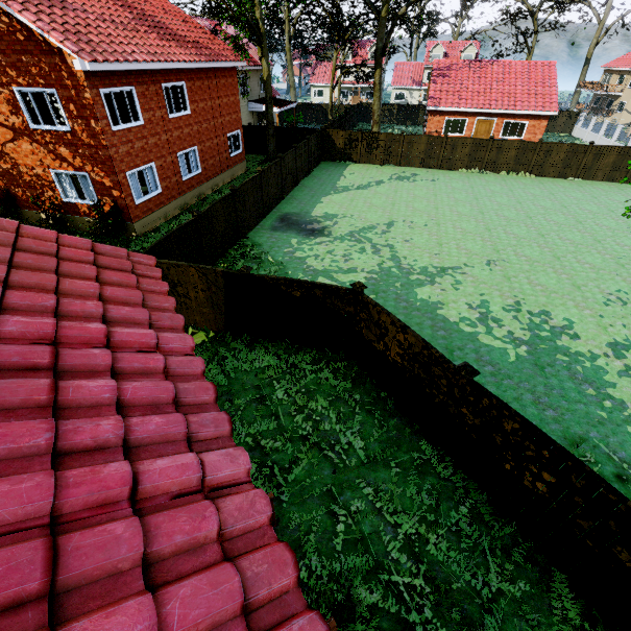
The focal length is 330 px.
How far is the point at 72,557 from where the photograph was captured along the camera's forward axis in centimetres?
199

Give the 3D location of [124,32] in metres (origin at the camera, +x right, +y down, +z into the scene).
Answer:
(-8.33, -12.32, 14.78)

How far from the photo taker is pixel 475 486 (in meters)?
6.78

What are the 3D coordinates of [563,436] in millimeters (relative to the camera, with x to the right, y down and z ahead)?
(5896, 2880, 7883)

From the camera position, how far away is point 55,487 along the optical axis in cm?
228

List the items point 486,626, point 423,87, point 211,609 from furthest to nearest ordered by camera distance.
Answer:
point 423,87
point 486,626
point 211,609

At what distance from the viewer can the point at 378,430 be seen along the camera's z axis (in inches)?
307

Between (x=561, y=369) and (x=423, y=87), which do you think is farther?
(x=423, y=87)

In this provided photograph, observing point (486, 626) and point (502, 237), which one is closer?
point (486, 626)

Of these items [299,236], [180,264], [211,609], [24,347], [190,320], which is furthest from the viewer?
[299,236]

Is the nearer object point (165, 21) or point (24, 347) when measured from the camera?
point (24, 347)

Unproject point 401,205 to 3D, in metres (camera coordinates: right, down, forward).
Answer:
(5.17, -6.59, 20.29)

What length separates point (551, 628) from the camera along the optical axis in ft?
16.7

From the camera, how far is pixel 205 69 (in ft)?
63.0

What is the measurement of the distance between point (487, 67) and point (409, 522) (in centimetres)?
3920

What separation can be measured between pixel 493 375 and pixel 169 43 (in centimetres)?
2092

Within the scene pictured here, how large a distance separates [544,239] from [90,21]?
72.7ft

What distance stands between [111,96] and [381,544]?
17.8 metres

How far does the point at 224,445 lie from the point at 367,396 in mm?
5797

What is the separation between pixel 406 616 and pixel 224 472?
14.7 ft

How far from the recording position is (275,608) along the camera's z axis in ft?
7.65

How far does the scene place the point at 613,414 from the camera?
27.8ft

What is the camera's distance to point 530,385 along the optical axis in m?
9.17
